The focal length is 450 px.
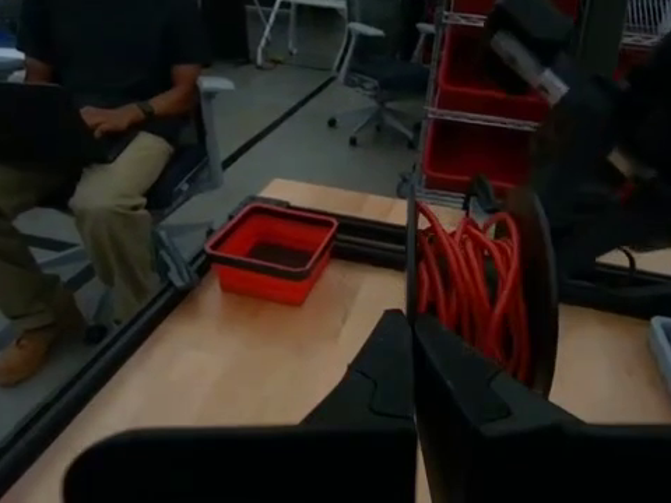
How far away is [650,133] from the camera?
173 mm

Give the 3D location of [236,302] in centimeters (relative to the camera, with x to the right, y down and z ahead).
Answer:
(-10.2, 5.3, 48.2)

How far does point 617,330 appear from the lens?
45.3cm

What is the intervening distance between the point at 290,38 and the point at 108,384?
500.1 cm

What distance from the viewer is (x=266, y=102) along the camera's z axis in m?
3.720

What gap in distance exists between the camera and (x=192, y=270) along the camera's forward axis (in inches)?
19.24

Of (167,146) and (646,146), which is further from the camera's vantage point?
(167,146)

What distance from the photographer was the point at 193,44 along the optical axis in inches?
58.66

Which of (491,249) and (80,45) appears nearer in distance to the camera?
(491,249)

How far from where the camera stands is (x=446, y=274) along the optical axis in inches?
4.72

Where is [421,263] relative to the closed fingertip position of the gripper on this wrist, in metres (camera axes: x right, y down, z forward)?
(0.004, -0.017, 0.014)

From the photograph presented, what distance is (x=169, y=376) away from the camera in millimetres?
401

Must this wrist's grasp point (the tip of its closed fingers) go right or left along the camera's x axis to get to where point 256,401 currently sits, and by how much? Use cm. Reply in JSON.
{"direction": "left", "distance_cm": 8.4}

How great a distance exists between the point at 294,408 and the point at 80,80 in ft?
4.876

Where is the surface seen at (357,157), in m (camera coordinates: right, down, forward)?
(0.142, -0.593, 2.854)

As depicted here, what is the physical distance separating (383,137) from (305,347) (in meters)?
2.889

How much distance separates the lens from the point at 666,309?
0.453 m

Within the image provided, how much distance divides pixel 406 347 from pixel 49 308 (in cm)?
155.7

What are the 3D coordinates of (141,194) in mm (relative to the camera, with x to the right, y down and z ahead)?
(-495, -145, 1207)

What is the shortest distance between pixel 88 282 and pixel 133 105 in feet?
2.333

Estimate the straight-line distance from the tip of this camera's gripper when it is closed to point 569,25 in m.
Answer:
0.150

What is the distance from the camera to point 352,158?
282.9 centimetres

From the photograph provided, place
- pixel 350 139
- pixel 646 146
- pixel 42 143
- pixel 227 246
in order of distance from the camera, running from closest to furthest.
pixel 646 146
pixel 227 246
pixel 42 143
pixel 350 139

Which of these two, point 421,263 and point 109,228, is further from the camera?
point 109,228

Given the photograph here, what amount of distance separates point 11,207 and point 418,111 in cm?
259.4

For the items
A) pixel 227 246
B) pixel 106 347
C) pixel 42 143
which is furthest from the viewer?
pixel 42 143

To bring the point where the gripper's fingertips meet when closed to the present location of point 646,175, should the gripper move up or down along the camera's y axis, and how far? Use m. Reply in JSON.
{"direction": "up", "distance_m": 0.052}
